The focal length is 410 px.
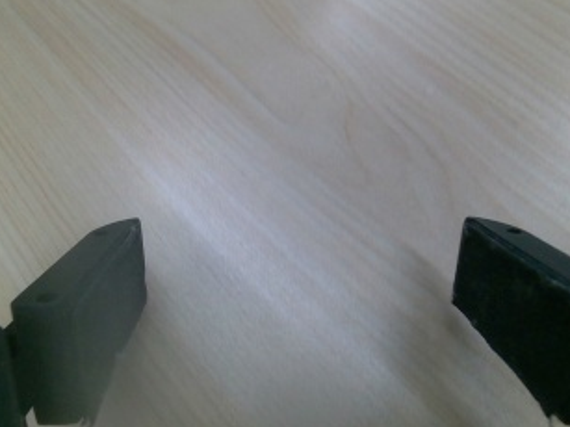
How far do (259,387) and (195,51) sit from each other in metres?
0.113

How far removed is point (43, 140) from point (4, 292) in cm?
4.9

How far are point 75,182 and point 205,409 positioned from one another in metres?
0.075

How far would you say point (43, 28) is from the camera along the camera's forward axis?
0.471ft

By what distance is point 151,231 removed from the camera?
113 millimetres

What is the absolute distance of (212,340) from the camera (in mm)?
102

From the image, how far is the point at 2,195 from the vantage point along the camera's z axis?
0.376 ft

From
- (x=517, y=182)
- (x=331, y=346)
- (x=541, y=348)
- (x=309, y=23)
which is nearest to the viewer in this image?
(x=541, y=348)

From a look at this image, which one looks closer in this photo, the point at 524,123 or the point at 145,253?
the point at 145,253

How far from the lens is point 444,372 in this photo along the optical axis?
0.103m

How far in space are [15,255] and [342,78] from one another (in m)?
0.116

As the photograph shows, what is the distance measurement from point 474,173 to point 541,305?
7.1 centimetres

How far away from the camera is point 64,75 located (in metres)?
0.135

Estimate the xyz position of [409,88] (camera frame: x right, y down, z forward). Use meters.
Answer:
(0.043, -0.043, 0.142)

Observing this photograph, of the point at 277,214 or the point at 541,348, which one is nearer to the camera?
the point at 541,348

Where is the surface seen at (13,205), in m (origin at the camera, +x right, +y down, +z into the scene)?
(-0.080, -0.002, 0.114)

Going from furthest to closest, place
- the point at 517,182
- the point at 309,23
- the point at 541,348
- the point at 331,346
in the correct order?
the point at 309,23 → the point at 517,182 → the point at 331,346 → the point at 541,348

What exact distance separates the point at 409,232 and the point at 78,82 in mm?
119

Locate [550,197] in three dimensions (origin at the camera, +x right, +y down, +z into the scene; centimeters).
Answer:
(8.1, -0.5, 12.7)

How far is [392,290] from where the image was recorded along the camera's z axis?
4.37 inches

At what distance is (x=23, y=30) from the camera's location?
0.143 m

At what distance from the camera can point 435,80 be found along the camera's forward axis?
0.144 meters
